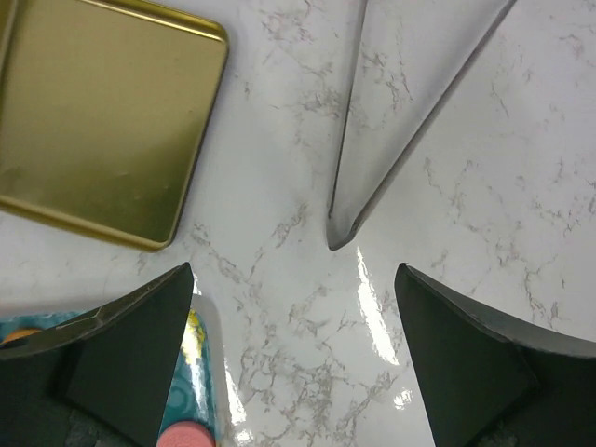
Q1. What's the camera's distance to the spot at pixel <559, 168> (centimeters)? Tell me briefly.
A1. I'd estimate 26.8 cm.

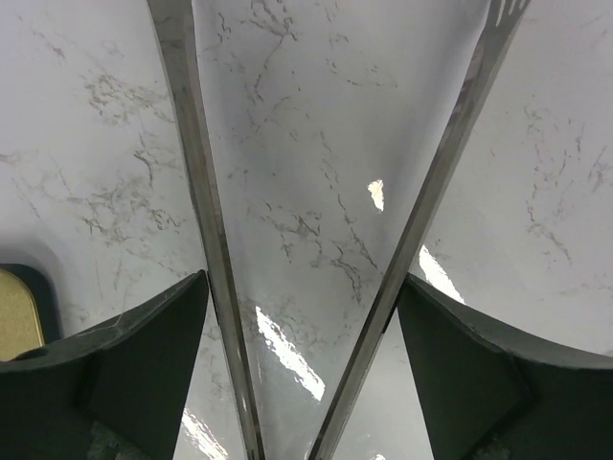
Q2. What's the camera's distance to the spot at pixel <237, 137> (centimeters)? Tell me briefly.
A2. I'd estimate 14.3 cm.

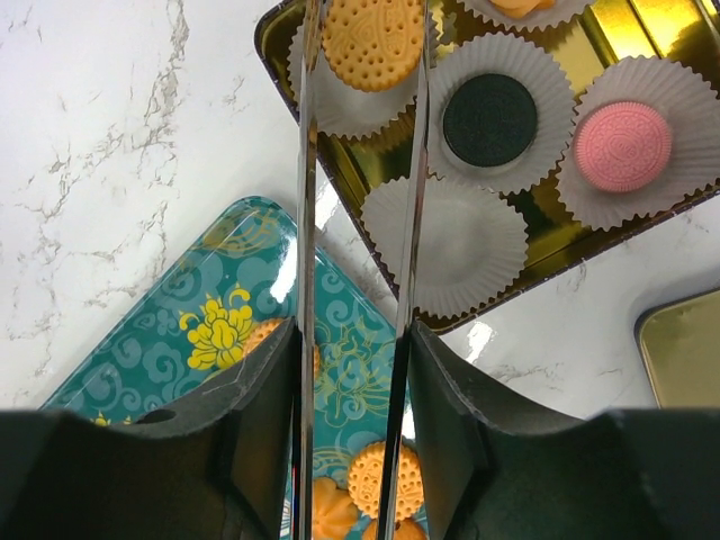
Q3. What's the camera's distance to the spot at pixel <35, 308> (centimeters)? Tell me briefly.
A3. I'd estimate 30.5 cm.

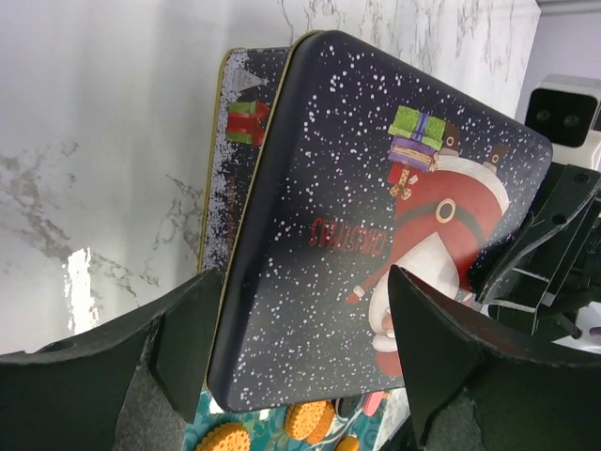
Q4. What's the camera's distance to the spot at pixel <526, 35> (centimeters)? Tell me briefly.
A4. I'd estimate 60.5 cm.

